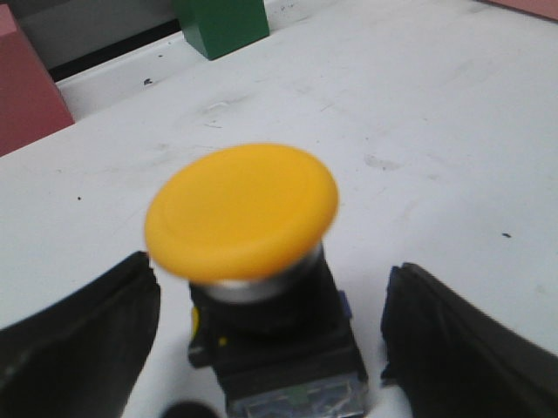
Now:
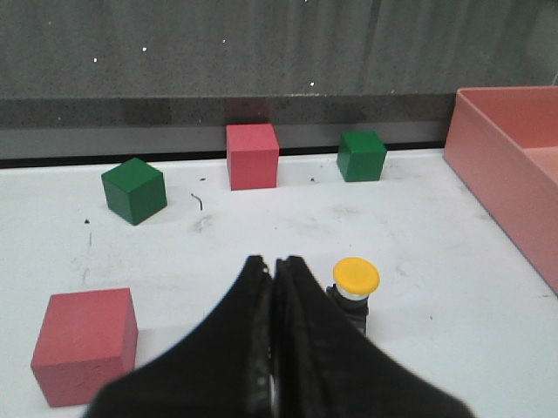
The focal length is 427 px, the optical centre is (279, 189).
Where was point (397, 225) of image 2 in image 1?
[332, 86]
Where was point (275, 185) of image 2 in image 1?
[73, 121]
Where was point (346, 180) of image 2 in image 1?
[211, 58]
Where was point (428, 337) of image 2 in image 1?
[531, 288]
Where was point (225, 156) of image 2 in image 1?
out of view
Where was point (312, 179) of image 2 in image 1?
[147, 81]
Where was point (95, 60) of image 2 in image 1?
out of view
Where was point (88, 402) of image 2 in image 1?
out of view
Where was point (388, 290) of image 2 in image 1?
[373, 215]
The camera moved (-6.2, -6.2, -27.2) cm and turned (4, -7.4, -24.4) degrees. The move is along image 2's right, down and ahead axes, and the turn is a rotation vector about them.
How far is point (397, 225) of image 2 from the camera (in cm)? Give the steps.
Same point in image 1: (332, 86)
Lens distortion: small
Without the rotation = (332, 86) rotated by (-4, 7.4, 24.4) degrees = (419, 157)
Parallax in y = 157 - 225 = -68 px
Pixels from centre = 157 - 189 = -32 px
Depth = (focal length × move down - pixels from centre × move ahead) / parallax = (427 × (-6.2) - (-32) × (-27.2)) / (-68) = (-2647.4 - 870.4) / (-68) = -3517.8 / (-68) = 51.7 cm
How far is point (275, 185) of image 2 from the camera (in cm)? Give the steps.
Same point in image 1: (73, 121)
Lens distortion: small
Without the rotation = (73, 121) rotated by (-4, 7.4, 24.4) degrees = (175, 90)
Parallax in x = 175 - 275 = -100 px
Pixels from centre = 175 - 279 = -104 px
Depth = (focal length × move right - pixels from centre × move ahead) / parallax = (427 × (-6.2) - (-104) × (-27.2)) / (-100) = (-2647.4 - 2828.8) / (-100) = -5476.2 / (-100) = 54.8 cm
